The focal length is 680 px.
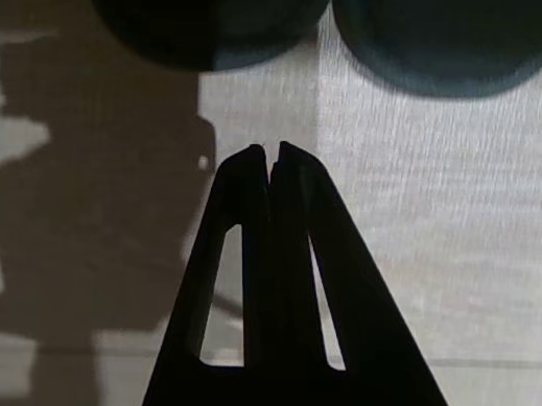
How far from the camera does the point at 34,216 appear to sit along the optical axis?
0.242m

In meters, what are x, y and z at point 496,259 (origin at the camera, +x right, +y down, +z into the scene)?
(0.084, 0.021, 0.264)

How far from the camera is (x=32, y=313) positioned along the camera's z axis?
255 mm

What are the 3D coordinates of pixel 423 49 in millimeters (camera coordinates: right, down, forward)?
(48, -50, 222)

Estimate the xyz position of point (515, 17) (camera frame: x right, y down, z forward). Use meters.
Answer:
(0.076, -0.058, 0.219)

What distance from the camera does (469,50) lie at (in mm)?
222

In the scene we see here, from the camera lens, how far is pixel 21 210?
0.240 metres

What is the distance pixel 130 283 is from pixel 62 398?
2.31 inches

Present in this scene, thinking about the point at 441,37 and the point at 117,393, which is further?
the point at 117,393

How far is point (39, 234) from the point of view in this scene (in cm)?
24.4

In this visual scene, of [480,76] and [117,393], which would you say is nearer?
[480,76]

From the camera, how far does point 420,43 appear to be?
0.221 meters

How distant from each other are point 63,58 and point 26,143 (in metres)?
0.033

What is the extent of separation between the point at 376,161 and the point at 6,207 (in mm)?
134

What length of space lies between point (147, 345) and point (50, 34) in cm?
12.2

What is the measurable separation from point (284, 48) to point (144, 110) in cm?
5.2

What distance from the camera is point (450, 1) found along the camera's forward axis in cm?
21.7

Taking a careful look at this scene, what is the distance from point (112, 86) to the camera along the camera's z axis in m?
0.229

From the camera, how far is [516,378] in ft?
0.929

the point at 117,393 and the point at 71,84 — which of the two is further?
the point at 117,393

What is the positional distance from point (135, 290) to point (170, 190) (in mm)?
42
